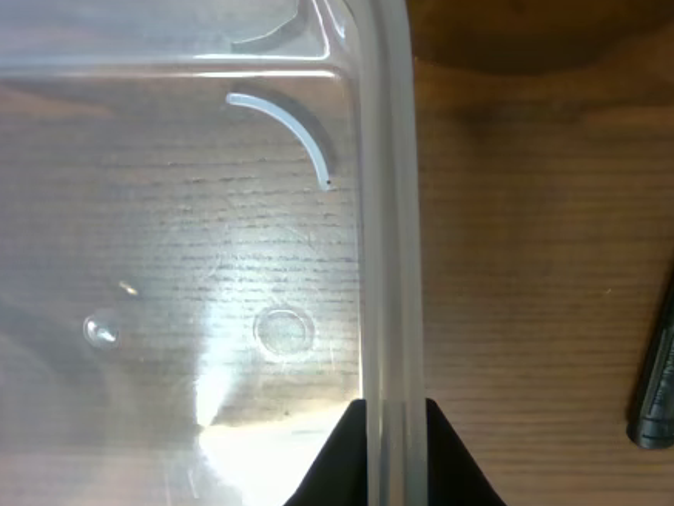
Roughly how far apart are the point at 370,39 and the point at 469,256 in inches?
2.86

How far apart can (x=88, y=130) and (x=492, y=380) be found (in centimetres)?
15.7

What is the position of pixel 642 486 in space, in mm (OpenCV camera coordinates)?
(126, 97, 193)

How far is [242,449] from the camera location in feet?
0.660

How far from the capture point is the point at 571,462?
191 mm

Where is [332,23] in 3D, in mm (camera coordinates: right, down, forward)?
(-1, -62, 137)

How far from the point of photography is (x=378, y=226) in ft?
0.517

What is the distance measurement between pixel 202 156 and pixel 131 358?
0.082 metres

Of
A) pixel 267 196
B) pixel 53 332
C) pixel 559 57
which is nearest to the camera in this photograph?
pixel 559 57

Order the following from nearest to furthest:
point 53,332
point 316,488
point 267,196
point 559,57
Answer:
point 316,488 < point 559,57 < point 267,196 < point 53,332

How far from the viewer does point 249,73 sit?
144 mm

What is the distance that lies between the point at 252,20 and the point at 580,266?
12.5 centimetres

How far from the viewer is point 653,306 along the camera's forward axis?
6.32 inches

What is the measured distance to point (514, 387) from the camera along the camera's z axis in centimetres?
17.9

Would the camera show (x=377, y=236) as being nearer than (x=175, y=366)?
Yes

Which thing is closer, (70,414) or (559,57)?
(559,57)

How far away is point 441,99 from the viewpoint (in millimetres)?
142

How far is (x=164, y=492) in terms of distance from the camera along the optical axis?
0.215m

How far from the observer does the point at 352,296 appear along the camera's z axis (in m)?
0.169

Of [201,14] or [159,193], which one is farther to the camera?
[159,193]

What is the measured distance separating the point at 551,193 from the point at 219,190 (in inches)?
4.04

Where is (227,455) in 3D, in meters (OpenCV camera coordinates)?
(-0.043, 0.081, 0.203)

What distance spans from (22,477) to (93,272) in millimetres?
108
